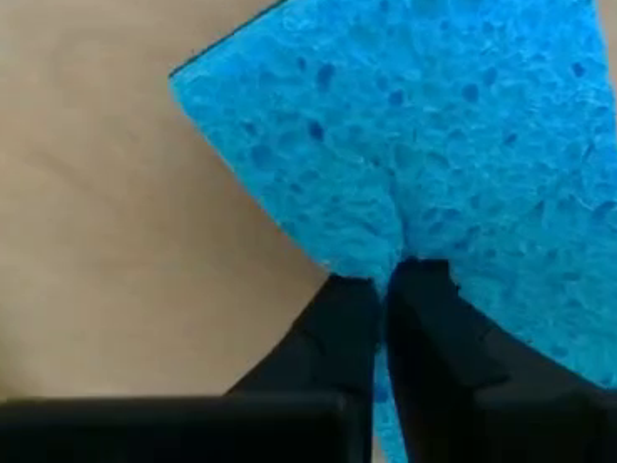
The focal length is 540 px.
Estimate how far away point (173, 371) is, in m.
0.116
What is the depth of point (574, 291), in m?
0.103
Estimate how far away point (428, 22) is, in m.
0.085
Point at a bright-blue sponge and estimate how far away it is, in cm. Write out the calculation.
Location: (402, 106)
Edges: (276, 219), (615, 126)
Size in pixels = sqrt((615 - 276)**2 + (219 - 126)**2) = 352 px
Real size ~ 6.1 cm
Depth = focal length * real size / size in pixels = 540 * 6.1 / 352 = 9.4 cm
